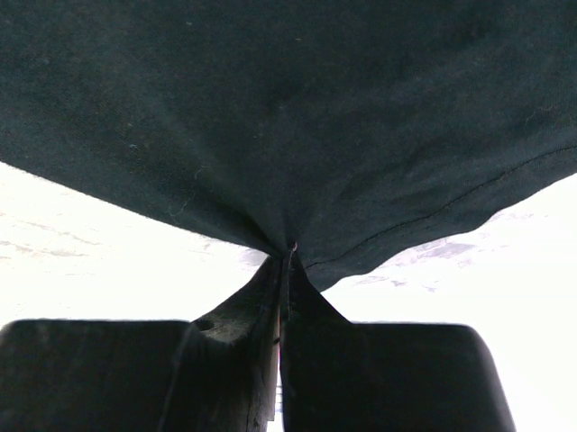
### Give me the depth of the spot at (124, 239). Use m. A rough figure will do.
It's roughly 0.12 meters from the lens.

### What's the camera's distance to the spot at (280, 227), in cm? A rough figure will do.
That's 13 centimeters.

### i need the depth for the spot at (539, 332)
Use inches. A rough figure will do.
It's roughly 11 inches from the lens.

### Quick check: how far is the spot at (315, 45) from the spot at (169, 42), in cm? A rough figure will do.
It comes to 3 centimeters.

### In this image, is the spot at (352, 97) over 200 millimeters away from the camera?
no

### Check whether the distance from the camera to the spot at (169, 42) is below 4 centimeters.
no

